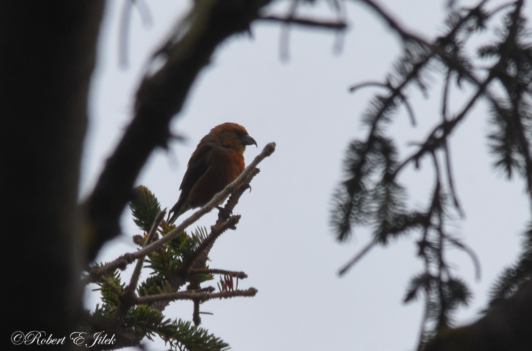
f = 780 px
Planning a pinch grasp on the blurred branch near (306, 22): how wide is it (inches)?

About 0.3 inches

What is the distance between the blurred branch near (306, 22) and the thin branch near (194, 296), measured point to point (inches)?

About 16.4 inches

Longest side of the thin branch near (194, 296) — how long (inches)?

About 6.2 inches

